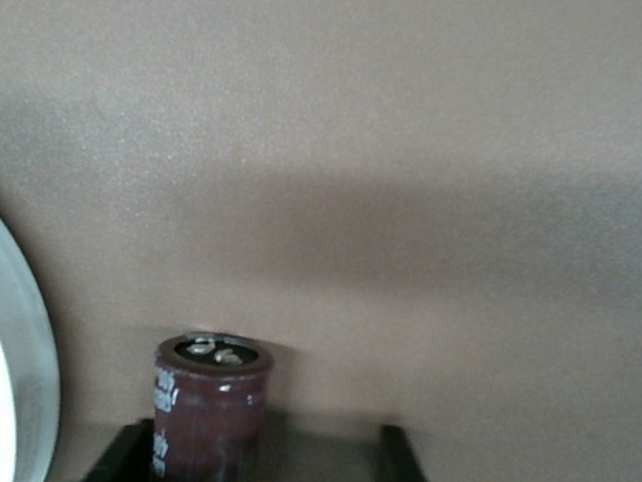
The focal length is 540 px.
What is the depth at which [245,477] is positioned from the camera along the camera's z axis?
12.7 cm

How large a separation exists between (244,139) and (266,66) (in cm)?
1.9

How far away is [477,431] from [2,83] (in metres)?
0.16

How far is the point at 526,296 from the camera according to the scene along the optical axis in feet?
0.47

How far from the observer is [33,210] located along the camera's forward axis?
0.470 feet

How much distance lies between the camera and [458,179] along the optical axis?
0.14 m

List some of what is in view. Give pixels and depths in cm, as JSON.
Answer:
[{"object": "dark brown electrolytic capacitor", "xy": [205, 468], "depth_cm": 12.1}]

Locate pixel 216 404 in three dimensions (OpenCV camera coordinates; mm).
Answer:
(-24, 37, 120)

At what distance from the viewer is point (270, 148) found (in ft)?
0.46

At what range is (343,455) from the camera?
14.9 cm

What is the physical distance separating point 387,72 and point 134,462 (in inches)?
4.82

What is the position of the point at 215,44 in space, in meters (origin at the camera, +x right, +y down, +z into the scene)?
(-0.027, -0.050, 0.137)

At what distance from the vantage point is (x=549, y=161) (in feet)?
0.45

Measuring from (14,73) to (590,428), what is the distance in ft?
0.60

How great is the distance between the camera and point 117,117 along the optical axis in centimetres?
14.0
